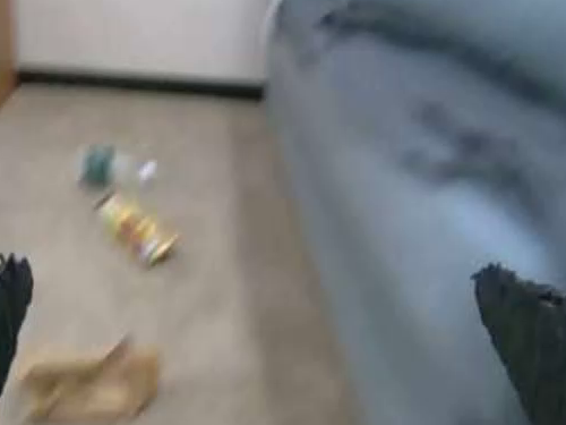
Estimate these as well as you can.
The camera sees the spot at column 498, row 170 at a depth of 49.3cm.
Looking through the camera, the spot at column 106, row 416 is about 66.4cm away.
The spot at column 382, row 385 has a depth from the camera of 63.4cm.
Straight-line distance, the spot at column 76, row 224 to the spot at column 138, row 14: 84.2cm.
